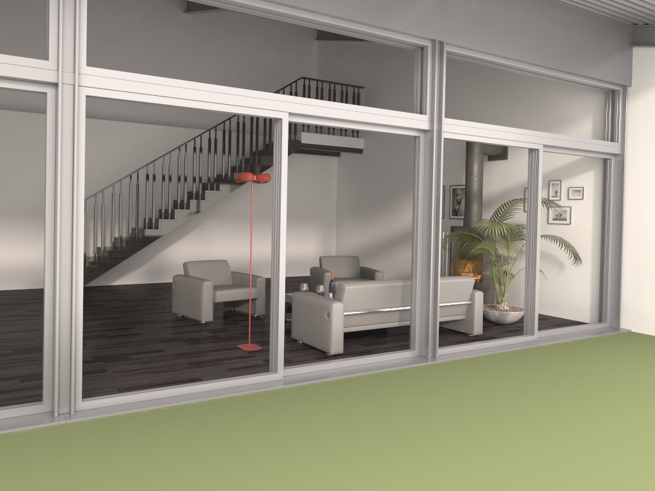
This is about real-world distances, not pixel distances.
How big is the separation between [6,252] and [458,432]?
8.56 meters

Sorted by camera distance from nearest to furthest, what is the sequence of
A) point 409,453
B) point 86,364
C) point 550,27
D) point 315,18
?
point 409,453
point 315,18
point 86,364
point 550,27

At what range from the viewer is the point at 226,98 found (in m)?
4.34

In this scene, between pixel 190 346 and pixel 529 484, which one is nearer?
pixel 529 484

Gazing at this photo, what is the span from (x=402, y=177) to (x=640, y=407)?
7122 mm

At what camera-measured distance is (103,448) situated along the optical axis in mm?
3310

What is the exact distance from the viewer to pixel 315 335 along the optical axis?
572 centimetres

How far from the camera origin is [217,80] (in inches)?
488

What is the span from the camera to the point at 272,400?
13.8 feet

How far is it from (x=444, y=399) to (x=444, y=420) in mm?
470

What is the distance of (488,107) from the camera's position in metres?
9.11

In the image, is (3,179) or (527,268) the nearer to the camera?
(527,268)

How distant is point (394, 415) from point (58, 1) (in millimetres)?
3583

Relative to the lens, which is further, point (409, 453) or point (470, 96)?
point (470, 96)

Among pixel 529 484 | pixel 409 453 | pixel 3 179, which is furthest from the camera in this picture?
pixel 3 179

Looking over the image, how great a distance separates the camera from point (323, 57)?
44.1 ft

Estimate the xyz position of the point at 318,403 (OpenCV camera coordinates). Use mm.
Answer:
(-64, 1324, 4178)

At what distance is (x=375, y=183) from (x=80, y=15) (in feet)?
27.3

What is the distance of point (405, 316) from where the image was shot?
6.12 m

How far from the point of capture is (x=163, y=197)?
32.3ft

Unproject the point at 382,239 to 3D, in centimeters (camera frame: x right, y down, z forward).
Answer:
(111, 32, 1146)

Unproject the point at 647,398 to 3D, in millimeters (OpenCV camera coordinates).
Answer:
(2504, 1373, 4442)

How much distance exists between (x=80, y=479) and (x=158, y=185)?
329 inches
